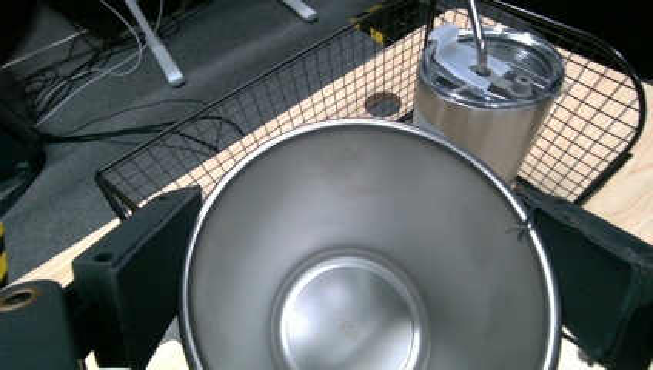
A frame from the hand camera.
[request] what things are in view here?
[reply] there's a big metal bowl held by a black gripper, a lidded tumbler with a straw, a black wire basket, a wooden tabletop, and some cables on the floor.
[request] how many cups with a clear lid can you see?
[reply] just one
[request] camera to the tumbler at column 493, row 93 distance pls
I need it in cm.
[reply] 20.1 cm
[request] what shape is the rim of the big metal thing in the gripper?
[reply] its rim is round.
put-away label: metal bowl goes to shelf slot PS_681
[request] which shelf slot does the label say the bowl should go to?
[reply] the label says it goes to shelf slot PS_681.
